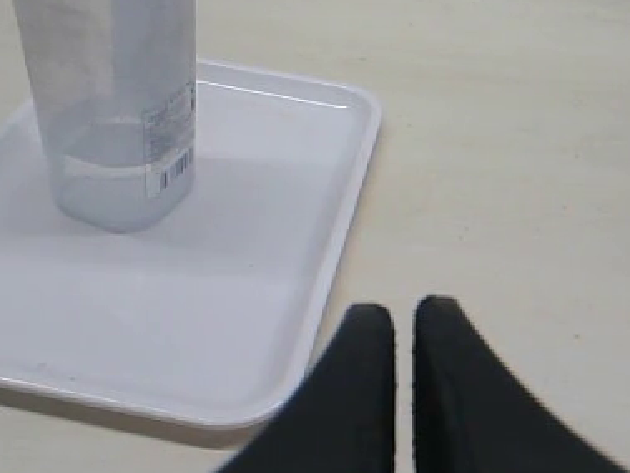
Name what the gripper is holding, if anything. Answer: Nothing
Checking: how far is the small barcode label located at column 175, row 160 from my camera right now (metres)? Answer: roughly 0.396 m
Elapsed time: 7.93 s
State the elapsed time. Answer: The elapsed time is 7.93 s.
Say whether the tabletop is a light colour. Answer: Yes, it is.
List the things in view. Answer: A clear container with a barcode label, a white tray, a pale tabletop and two dark gripper fingers are in view.
